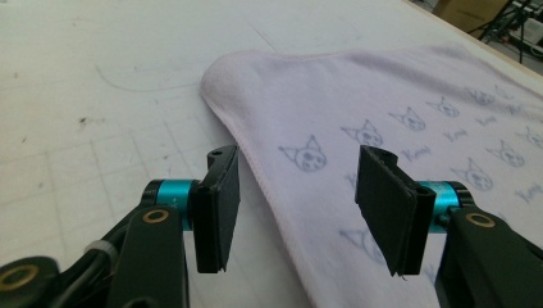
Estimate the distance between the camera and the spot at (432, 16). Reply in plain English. The camera sees the spot at (432, 16) at a depth of 17.9 inches.
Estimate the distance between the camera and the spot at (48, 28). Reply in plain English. The camera sees the spot at (48, 28) at a depth of 7.8 inches.
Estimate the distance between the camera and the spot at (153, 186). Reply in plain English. The camera sees the spot at (153, 186) at a depth of 3.1 inches.
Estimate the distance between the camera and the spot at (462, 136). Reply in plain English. The camera sees the spot at (462, 136) at a depth of 8.9 inches.
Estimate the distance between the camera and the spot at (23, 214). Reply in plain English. The camera sees the spot at (23, 214) at a depth of 4.4 inches.
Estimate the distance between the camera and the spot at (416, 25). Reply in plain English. The camera sees the spot at (416, 25) at a depth of 16.1 inches.
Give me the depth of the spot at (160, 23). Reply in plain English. Along the camera's viewing axis, the spot at (160, 23) is 9.4 inches out.
